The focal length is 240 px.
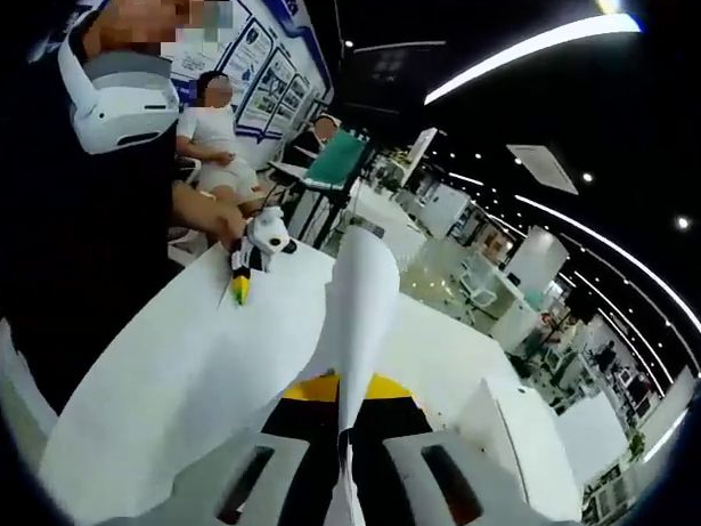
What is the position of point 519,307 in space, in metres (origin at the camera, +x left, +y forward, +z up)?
(-2.463, 2.825, -0.642)

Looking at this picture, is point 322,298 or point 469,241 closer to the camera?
point 322,298

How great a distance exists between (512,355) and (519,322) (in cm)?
74.0

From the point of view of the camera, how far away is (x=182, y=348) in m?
0.272

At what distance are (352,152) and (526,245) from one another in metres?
5.768

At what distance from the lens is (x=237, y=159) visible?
1.370 metres

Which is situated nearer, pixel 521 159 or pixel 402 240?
pixel 402 240

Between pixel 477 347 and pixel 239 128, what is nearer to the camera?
pixel 477 347

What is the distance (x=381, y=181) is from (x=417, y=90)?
2.715 metres

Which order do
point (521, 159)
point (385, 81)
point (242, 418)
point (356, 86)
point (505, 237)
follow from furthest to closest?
point (505, 237) > point (521, 159) > point (356, 86) > point (385, 81) > point (242, 418)

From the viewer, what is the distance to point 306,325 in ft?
1.527

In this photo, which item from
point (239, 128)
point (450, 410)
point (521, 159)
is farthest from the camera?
point (521, 159)

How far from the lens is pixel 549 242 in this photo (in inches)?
168.13

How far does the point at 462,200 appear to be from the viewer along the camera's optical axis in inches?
90.73

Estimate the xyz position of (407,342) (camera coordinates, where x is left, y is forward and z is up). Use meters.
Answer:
(-0.150, 0.594, -0.209)

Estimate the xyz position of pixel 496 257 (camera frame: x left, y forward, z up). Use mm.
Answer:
(-3564, 5083, 145)

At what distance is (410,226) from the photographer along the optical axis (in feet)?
7.257

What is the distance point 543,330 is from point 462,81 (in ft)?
12.040

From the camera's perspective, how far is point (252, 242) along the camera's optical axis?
447 mm

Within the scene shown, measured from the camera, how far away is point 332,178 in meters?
0.989

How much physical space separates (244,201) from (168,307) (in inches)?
48.76

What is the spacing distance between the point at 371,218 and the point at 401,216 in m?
0.556

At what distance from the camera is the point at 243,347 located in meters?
0.342
